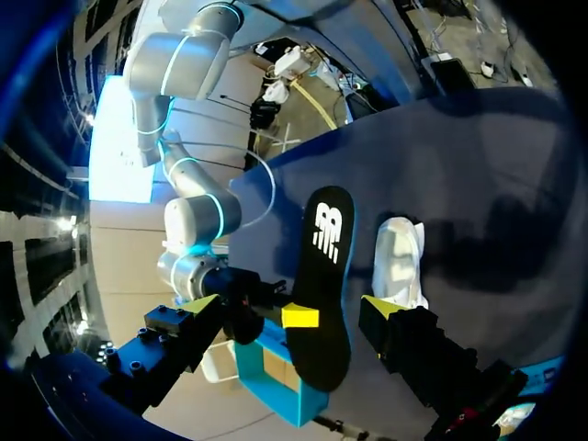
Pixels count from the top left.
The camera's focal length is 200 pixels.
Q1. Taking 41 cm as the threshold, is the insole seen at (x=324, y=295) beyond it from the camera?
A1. No

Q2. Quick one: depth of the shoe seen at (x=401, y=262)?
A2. About 34.2 cm

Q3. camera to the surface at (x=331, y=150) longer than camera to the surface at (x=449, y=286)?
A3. Yes

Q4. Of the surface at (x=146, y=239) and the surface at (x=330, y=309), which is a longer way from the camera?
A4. The surface at (x=146, y=239)

